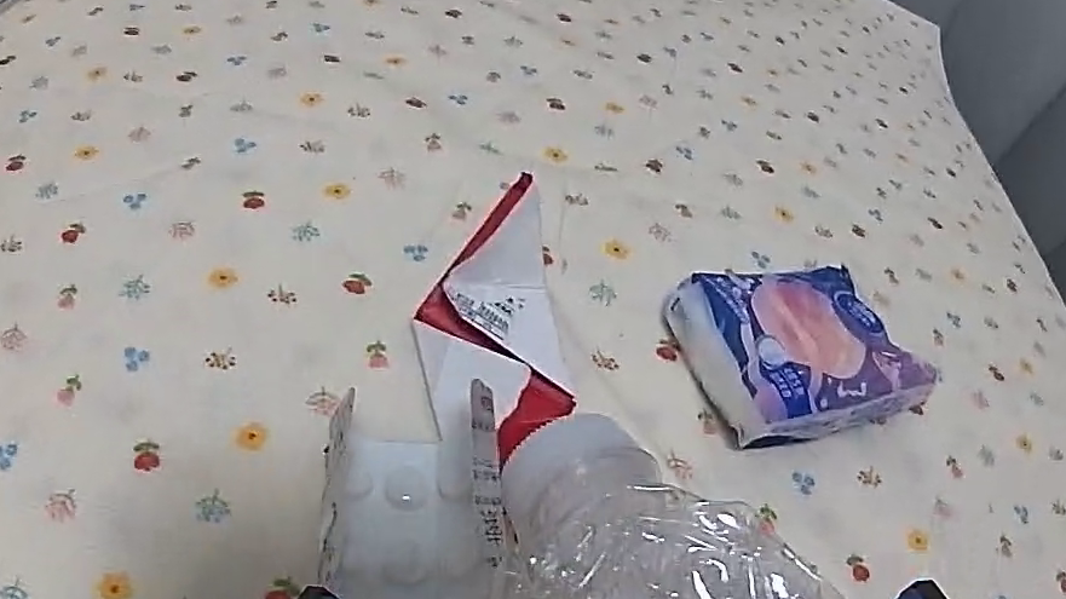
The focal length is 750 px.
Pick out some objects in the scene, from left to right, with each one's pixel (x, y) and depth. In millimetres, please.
red and white packet: [489, 320], 181 mm
blue tissue pack: [790, 355], 194 mm

